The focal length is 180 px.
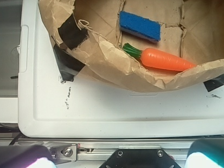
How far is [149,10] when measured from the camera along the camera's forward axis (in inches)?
11.98

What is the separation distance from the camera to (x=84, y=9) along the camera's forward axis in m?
0.306

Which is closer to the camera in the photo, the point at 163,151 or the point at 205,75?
the point at 205,75

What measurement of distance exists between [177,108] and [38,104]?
0.736ft

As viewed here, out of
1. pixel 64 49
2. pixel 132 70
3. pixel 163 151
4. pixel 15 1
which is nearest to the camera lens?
pixel 132 70

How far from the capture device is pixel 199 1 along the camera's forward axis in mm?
293

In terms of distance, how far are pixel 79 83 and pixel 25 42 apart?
0.392 ft

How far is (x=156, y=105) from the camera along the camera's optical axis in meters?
0.282

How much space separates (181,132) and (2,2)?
15.91 inches

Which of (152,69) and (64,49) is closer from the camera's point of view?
(64,49)

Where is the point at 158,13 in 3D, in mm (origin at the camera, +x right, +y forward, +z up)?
(79, 303, 120)

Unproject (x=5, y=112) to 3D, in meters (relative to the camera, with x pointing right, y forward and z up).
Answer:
(-0.187, 0.307, -0.049)

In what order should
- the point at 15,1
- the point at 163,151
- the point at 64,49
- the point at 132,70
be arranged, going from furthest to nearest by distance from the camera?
the point at 15,1 > the point at 163,151 > the point at 64,49 > the point at 132,70

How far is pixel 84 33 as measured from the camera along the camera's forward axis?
0.173m

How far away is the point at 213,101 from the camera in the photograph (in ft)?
0.921

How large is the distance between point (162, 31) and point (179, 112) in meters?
0.136

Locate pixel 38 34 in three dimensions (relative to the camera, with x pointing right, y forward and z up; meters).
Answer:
(-0.125, 0.306, 0.085)

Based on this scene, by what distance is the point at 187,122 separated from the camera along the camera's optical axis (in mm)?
276

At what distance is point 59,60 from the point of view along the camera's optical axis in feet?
0.812

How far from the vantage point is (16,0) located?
33.7 centimetres

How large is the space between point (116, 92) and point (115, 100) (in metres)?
0.012

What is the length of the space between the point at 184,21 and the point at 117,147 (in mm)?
231

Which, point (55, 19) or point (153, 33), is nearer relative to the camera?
point (55, 19)
